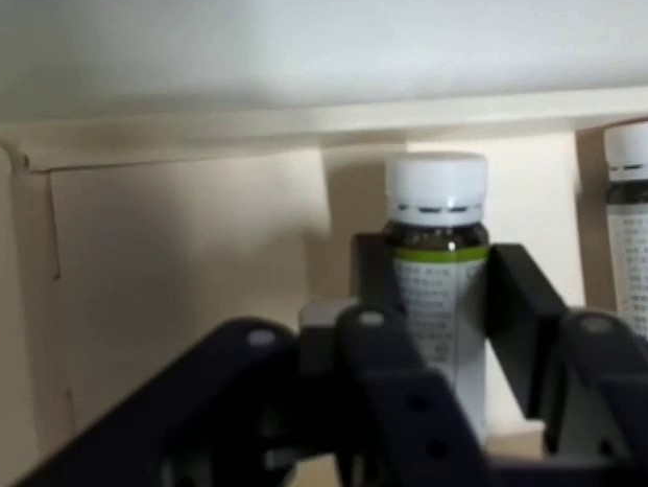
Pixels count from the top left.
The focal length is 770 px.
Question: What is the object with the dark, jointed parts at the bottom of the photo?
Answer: It is a robot gripper.

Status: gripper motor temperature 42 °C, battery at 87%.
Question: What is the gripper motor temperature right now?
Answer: 42 °C

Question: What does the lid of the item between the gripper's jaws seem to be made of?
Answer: It seems to be made of plastic.

Question: Point (26, 44) — depth, in m? A rough figure will do.
Answer: 0.18 m

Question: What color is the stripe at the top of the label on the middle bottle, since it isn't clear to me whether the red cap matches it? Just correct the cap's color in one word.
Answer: White

